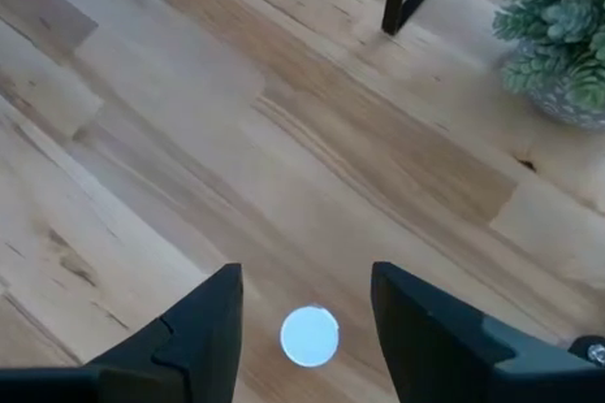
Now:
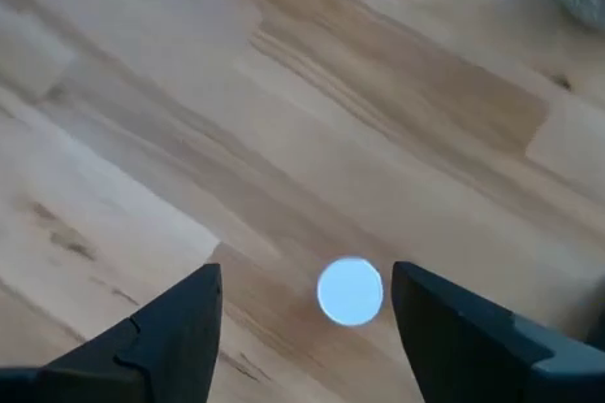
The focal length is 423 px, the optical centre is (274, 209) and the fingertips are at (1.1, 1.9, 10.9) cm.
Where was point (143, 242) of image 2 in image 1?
[140, 273]
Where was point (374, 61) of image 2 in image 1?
[361, 132]
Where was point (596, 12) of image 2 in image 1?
[555, 106]
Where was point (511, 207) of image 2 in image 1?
[476, 273]
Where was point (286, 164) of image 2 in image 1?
[274, 216]
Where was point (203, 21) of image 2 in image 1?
[214, 84]
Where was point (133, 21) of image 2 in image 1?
[155, 80]
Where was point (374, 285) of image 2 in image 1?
[331, 331]
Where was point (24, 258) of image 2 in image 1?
[34, 277]
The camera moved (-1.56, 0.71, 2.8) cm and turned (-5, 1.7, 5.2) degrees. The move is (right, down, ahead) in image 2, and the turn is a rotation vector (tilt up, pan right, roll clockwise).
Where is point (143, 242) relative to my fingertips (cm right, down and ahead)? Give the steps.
Same point in image 1: (140, 273)
Lens distortion: small
Corrected for the turn = (140, 273) rotated by (5, -1.7, -5.2) degrees = (132, 249)
Disparity in x = 132 − 143 = -11 px
Pixels from centre = 132 − 274 = -142 px
Depth = (focal length × move right − pixels from centre × move ahead) / disparity = (423 × (-1.56) − (-142) × 2.8) / (-11) = (-659.88 − (-397.6)) / (-11) = -262.28 / (-11) = 23.8 cm
Right of the camera = (x − centre x) × depth / focal length = (143 − 274) × 23.8 / 423 = -7.4 cm
Down from the camera = (y − centre y) × depth / focal length = (242 − 209) × 23.8 / 423 = 1.9 cm
From the fingertips = (right, down, depth) − fingertips = (-7.4, 1.9, 23.8) − (1.1, 1.9, 10.9) = (-8.5, 0.0, 12.9) cm
If I closed now, would that point be between the fingertips? no
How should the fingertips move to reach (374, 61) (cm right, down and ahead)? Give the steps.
Same point in image 1: (361, 132)
Lens distortion: small
Corrected for the turn = (361, 132) rotated by (5, -1.7, -5.2) degrees = (341, 87)
Disparity in x = 341 − 374 = -33 px
Pixels from centre = 341 − 274 = 67 px
Depth = (focal length × move right − pixels from centre × move ahead) / disparity = (423 × (-1.56) − 67 × 2.8) / (-33) = (-659.88 − 187.6) / (-33) = -847.48 / (-33) = 25.7 cm
Right of the camera = (x − centre x) × depth / focal length = (374 − 274) × 25.7 / 423 = 6.1 cm
Down from the camera = (y − centre y) × depth / focal length = (61 − 209) × 25.7 / 423 = -9.0 cm
From the fingertips = (right, down, depth) − fingertips = (6.1, -9.0, 25.7) − (1.1, 1.9, 10.9) = (5.0, -10.9, 14.8) cm
If I closed now, would that point be between the fingertips? no
